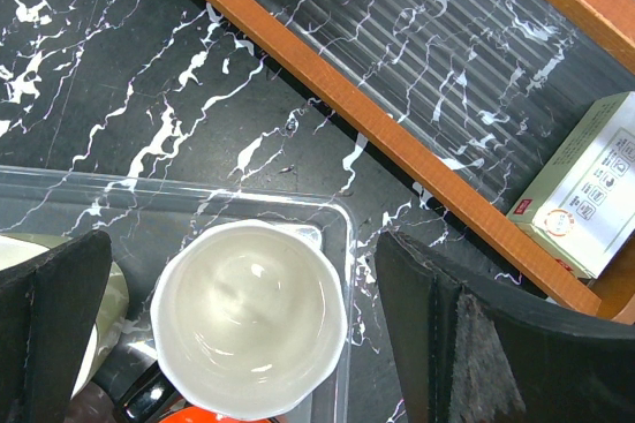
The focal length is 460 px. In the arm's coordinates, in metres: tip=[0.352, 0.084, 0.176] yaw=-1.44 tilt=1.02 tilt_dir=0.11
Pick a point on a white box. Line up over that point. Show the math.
White box: pixel (589, 195)
Going straight down, the gripper lands at: (240, 242)
Offset right in the picture ≈ 0.220 m
Offset up in the picture ≈ 0.031 m
Picture right, in the arm's axes = (cos(yaw), sin(yaw)) = (cos(-1.44), sin(-1.44)) = (0.130, -0.991)
Picture up, in the arm's axes = (-sin(yaw), cos(yaw)) = (0.991, 0.130)
Move = offset right × picture right + offset up × picture up = 0.220 × (0.130, -0.991) + 0.031 × (0.991, 0.130) = (0.059, -0.214) m
Goal = tip + move = (0.352, 0.084) + (0.059, -0.214) = (0.411, -0.130) m
Length of the move = √(0.059² + (-0.214)²) = 0.222 m
Lined up before moving (within 0.02 m)? 0.222 ≥ 0.02, so no
